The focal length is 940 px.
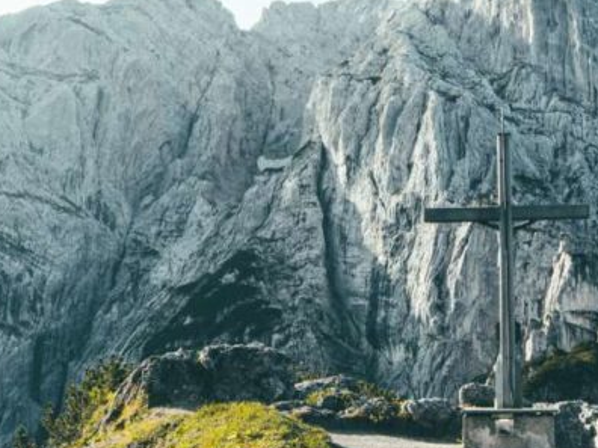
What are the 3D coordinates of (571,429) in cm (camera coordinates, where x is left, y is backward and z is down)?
(-1409, -4776, 1080)

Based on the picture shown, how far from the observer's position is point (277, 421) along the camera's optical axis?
145 ft

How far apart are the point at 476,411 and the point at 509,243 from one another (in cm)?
795

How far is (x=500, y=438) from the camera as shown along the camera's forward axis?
42.2 metres

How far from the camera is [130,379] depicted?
66677mm

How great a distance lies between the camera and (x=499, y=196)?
45.7 m

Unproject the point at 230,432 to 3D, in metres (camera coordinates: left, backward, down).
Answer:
(2.72, -43.12, 9.08)

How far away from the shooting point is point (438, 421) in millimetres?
53528

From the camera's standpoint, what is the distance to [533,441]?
136 ft

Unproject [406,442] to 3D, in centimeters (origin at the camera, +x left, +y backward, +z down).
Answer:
(-566, -4878, 1126)

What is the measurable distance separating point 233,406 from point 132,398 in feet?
46.5

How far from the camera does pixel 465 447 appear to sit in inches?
1697

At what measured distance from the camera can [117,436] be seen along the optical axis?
53.8 metres

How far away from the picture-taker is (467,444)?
42.9 metres
